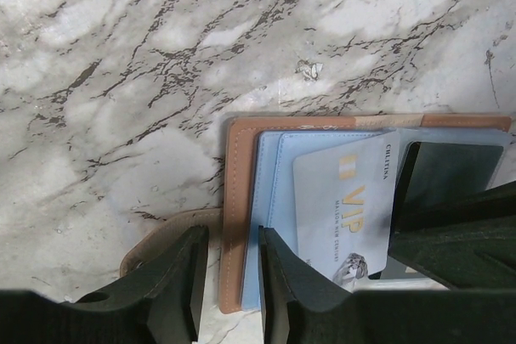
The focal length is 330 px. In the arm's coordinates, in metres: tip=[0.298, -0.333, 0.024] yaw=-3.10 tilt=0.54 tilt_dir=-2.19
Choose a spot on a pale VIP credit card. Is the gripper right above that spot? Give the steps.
Pale VIP credit card: at (344, 183)
Going straight down, the gripper lands at: (229, 231)
Gap right in the image ≈ 0.054 m
Gap up in the image ≈ 0.018 m
Image right, in the arm's axes = (cos(yaw), sin(yaw)) = (cos(-3.10), sin(-3.10)) = (-0.999, -0.042)
Image up, in the arm's axes = (-sin(yaw), cos(yaw)) = (0.042, -0.999)
Move = gap right * image right + gap up * image up = 0.054 * (-0.999, -0.042) + 0.018 * (0.042, -0.999) = (-0.053, -0.020) m
Target = tip + move = (0.298, -0.333) + (-0.053, -0.020) = (0.245, -0.353) m
Length of the move = sqrt((-0.053)^2 + (-0.020)^2) = 0.057 m
Lined up (within 0.02 m)? 0.057 >= 0.02, so no
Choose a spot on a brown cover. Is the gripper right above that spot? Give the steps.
Brown cover: at (245, 129)
Going straight down, the gripper lands at: (229, 231)
Gap right in the image ≈ 0.009 m
Gap up in the image ≈ 0.046 m
Image right, in the arm's axes = (cos(yaw), sin(yaw)) = (cos(-3.10), sin(-3.10)) = (-0.999, -0.042)
Image up, in the arm's axes = (-sin(yaw), cos(yaw)) = (0.042, -0.999)
Move = gap right * image right + gap up * image up = 0.009 * (-0.999, -0.042) + 0.046 * (0.042, -0.999) = (-0.007, -0.046) m
Target = tip + move = (0.298, -0.333) + (-0.007, -0.046) = (0.291, -0.379) m
Length of the move = sqrt((-0.007)^2 + (-0.046)^2) = 0.047 m
Lined up (within 0.02 m)? 0.047 >= 0.02, so no
